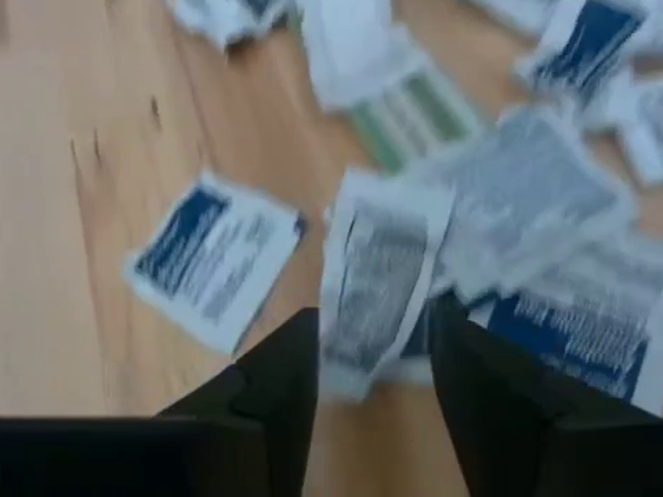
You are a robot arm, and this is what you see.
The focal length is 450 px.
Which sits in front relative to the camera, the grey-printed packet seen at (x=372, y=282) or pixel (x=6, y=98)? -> The grey-printed packet seen at (x=372, y=282).
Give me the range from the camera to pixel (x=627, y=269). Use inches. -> 4.5 inches.
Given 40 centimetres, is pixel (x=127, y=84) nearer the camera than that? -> Yes.
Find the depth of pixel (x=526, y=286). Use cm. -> 11.9 centimetres.
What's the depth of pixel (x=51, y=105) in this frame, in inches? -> 7.4 inches.
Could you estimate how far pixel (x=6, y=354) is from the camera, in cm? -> 15.4 centimetres.
